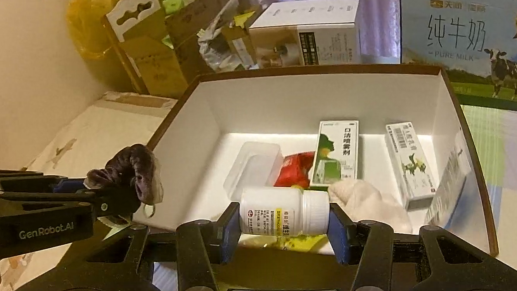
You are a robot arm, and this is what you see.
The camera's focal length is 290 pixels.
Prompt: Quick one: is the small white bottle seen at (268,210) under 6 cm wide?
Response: Yes

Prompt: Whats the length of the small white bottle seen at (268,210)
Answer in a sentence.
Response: Along its longest axis, the small white bottle seen at (268,210) measures 4.2 cm.

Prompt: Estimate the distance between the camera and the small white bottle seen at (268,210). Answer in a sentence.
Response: From the lens, the small white bottle seen at (268,210) is about 13.1 cm away.

